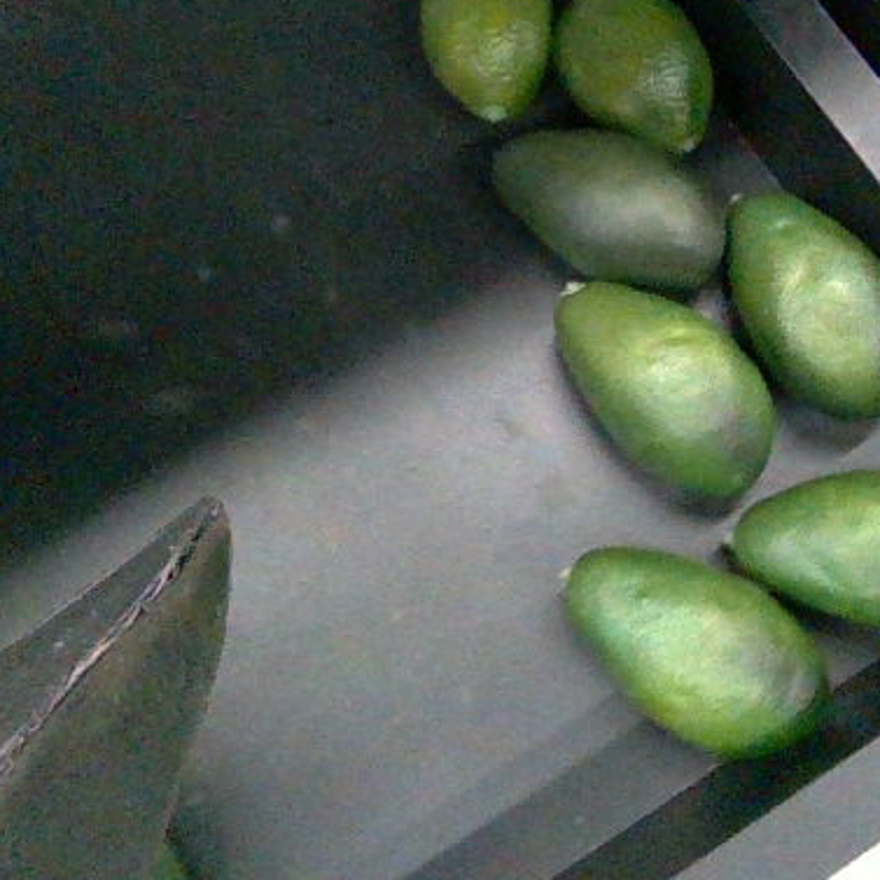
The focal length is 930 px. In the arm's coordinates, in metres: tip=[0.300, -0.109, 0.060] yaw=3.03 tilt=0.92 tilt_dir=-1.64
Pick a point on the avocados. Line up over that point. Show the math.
Avocados: at (668, 386)
Where the gripper would land: (588, 665)
Gap right in the image ~ 0.028 m
Gap up in the image ~ 0.090 m
Image right, in the arm's axes = (cos(yaw), sin(yaw)) = (cos(3.03), sin(3.03)) = (-0.994, 0.111)
Image up, in the arm's axes = (-sin(yaw), cos(yaw)) = (-0.111, -0.994)
Move = gap right * image right + gap up * image up = 0.028 * (-0.994, 0.111) + 0.090 * (-0.111, -0.994) = (-0.038, -0.086) m
New position = tip + move = (0.300, -0.109) + (-0.038, -0.086) = (0.262, -0.195) m
Length of the move = sqrt((-0.038)**2 + (-0.086)**2) = 0.094 m
Lined up before moving (within 0.02 m)? 0.094 >= 0.02, so no
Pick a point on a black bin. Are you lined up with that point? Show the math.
Black bin: at (71, 110)
Where the gripper would land: (588, 665)
Gap right in the image ~ -0.230 m
Gap up in the image ~ 0.231 m
Image right, in the arm's axes = (cos(yaw), sin(yaw)) = (cos(3.03), sin(3.03)) = (-0.994, 0.111)
Image up, in the arm's axes = (-sin(yaw), cos(yaw)) = (-0.111, -0.994)
Move = gap right * image right + gap up * image up = -0.230 * (-0.994, 0.111) + 0.231 * (-0.111, -0.994) = (0.203, -0.255) m
New position = tip + move = (0.300, -0.109) + (0.203, -0.255) = (0.503, -0.364) m
Length of the move = sqrt(0.203**2 + (-0.255)**2) = 0.326 m
Lined up (within 0.02 m)? 0.326 >= 0.02, so no
